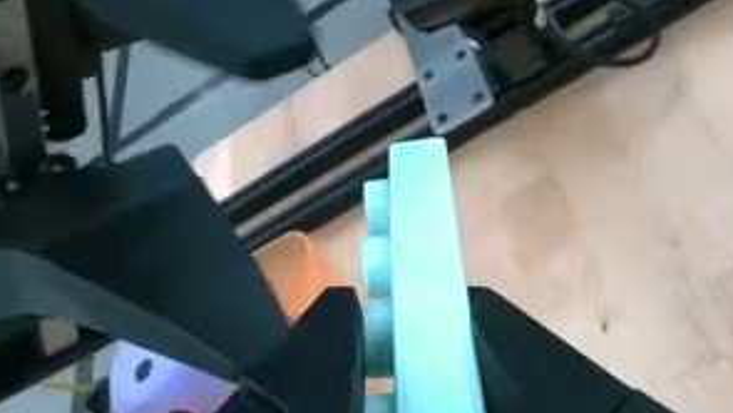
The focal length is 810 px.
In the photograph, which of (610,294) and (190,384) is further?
(190,384)

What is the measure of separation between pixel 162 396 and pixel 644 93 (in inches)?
15.13

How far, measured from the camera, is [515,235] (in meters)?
0.545

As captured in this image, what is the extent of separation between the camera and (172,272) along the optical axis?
13.8 cm

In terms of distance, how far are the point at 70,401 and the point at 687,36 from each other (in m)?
2.028

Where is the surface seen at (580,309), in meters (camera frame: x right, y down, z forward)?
(0.127, 0.061, 0.487)

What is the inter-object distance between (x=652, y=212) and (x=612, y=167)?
46 mm

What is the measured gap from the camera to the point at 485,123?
0.605 metres

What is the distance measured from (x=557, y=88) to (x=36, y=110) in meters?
0.480

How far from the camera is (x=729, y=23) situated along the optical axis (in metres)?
0.536

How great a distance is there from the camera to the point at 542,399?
7.4cm

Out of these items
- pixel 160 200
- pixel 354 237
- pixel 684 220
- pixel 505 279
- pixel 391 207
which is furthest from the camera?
pixel 354 237

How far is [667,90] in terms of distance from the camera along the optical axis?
0.537 metres

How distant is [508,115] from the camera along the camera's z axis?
604 millimetres

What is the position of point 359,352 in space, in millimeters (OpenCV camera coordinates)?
(-1, 15, 86)

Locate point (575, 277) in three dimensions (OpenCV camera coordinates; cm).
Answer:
(12.7, 4.3, 50.1)

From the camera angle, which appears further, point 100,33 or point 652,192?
point 652,192

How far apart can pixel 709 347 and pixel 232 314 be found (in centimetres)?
36.9

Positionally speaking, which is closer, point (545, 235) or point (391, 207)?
point (391, 207)

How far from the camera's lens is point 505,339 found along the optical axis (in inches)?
3.49

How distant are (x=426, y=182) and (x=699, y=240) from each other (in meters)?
0.392

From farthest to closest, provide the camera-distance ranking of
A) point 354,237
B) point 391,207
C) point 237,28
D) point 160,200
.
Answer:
point 354,237, point 160,200, point 391,207, point 237,28

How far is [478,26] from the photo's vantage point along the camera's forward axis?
1.866 ft
